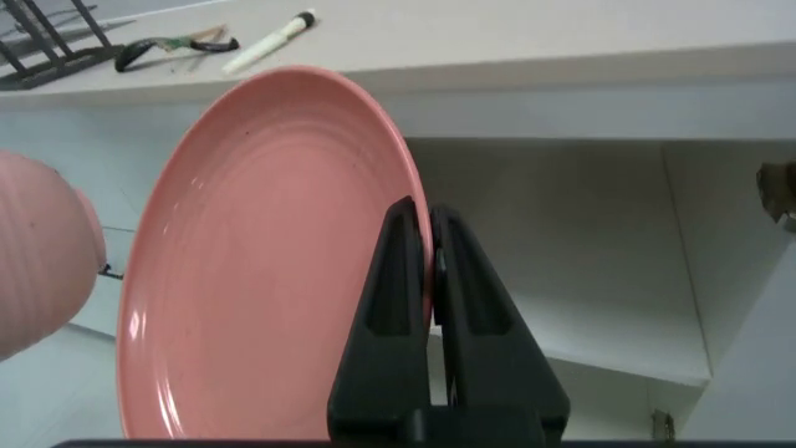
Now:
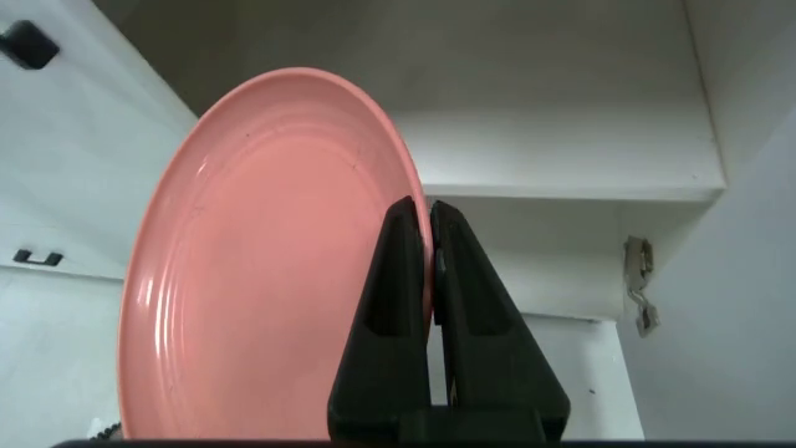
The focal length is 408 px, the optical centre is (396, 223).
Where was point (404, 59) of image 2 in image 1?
[501, 256]
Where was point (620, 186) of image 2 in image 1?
[641, 366]
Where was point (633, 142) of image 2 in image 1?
[650, 340]
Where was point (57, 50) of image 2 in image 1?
hidden
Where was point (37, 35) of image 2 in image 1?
hidden
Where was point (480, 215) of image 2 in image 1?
hidden
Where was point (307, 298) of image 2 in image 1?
hidden
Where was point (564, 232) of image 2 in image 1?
[601, 397]
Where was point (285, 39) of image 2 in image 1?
hidden
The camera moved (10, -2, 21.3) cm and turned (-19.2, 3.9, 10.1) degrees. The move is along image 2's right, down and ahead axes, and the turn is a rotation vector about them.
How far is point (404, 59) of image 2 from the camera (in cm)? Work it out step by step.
In image 1: (501, 256)
Lens distortion: small
Without the rotation = (501, 256) rotated by (19.2, -3.9, -10.1) degrees = (467, 101)
Disparity in x = 467 - 404 = 63 px
Pixels from centre = 467 - 396 = 71 px
Depth = (focal length * move right - pixels from centre * move ahead) / disparity = (408 * 10 - 71 * 21.3) / 63 = (4080 - 1512.3) / 63 = 2567.7 / 63 = 40.8 cm
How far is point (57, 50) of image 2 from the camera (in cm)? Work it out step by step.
In image 1: hidden, so can't triangulate
Depth by eye ~ 22.5 cm
